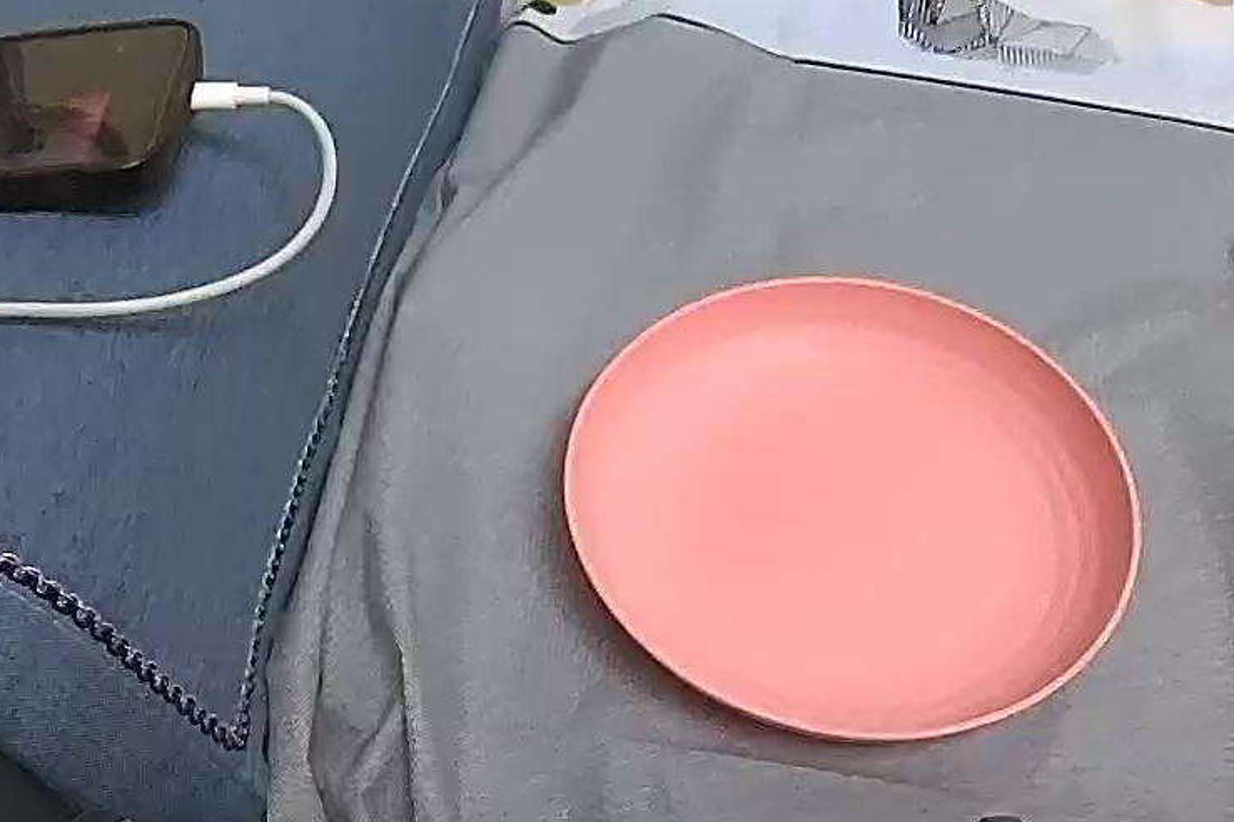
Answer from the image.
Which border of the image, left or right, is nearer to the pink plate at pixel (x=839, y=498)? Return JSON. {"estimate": "right"}
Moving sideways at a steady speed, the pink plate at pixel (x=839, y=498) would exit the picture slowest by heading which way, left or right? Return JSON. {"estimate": "left"}
